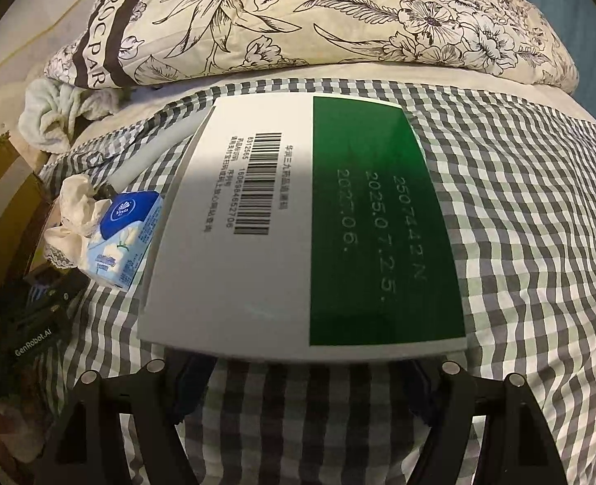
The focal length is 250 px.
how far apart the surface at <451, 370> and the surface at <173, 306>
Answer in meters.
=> ~0.09 meters
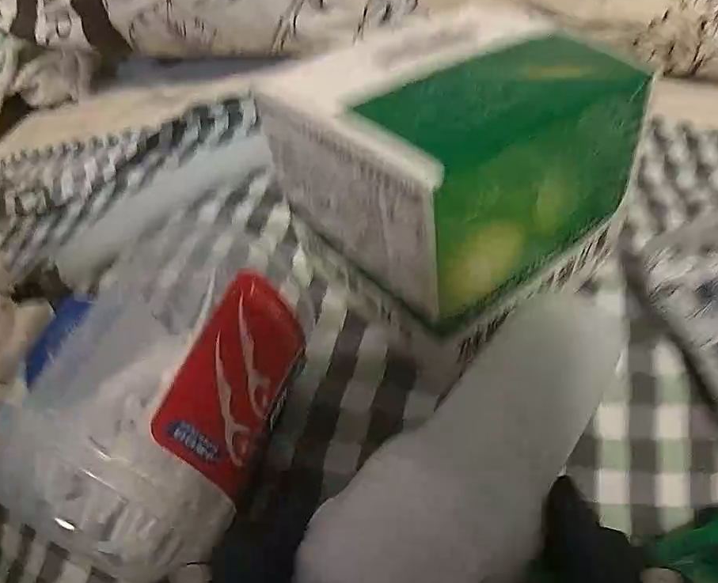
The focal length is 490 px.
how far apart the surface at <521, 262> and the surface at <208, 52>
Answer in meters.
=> ~0.33 meters
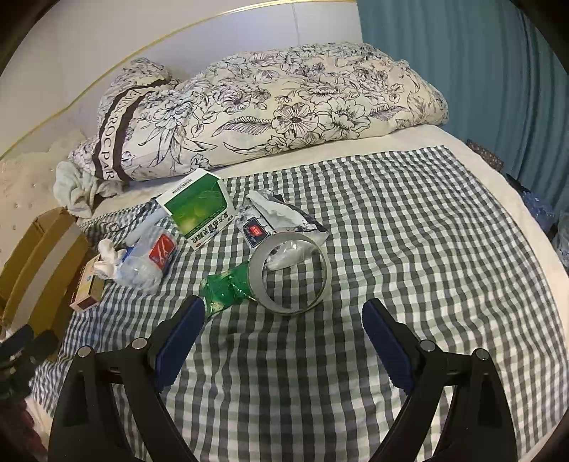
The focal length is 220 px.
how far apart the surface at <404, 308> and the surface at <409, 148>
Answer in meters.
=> ~0.40 meters
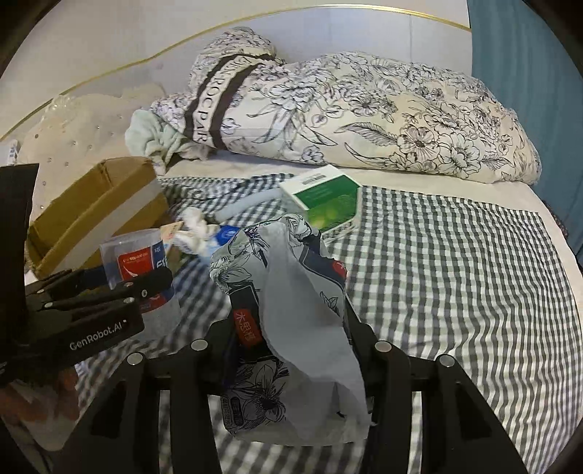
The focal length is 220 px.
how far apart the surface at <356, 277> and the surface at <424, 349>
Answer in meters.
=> ~0.13 meters
